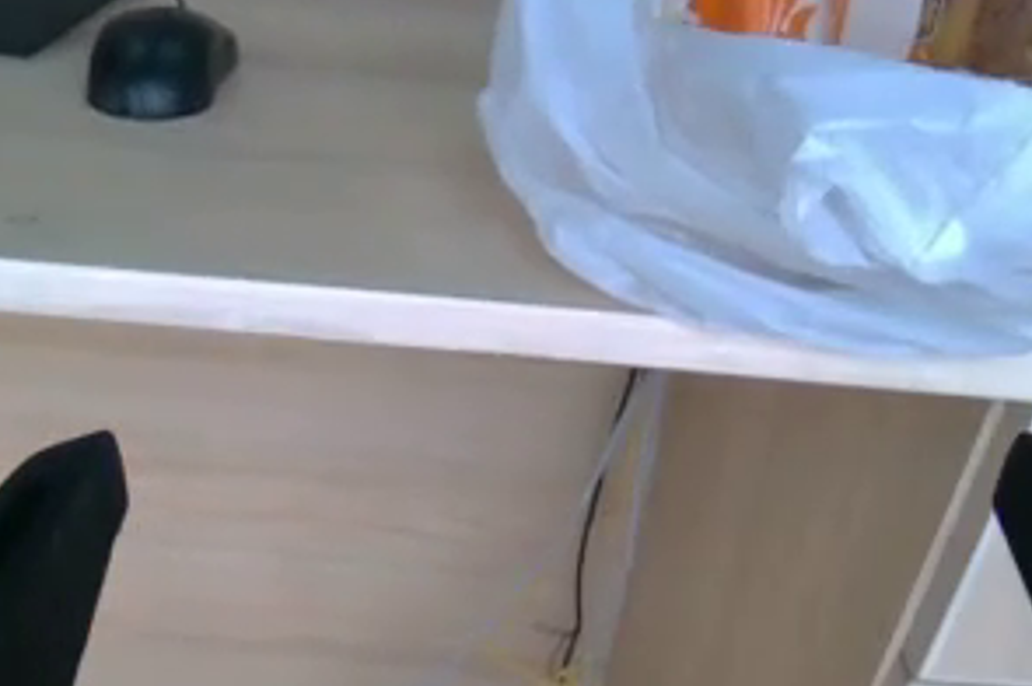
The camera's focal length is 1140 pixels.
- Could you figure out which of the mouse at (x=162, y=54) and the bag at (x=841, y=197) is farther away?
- the mouse
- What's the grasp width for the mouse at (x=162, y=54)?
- approx. 59 mm
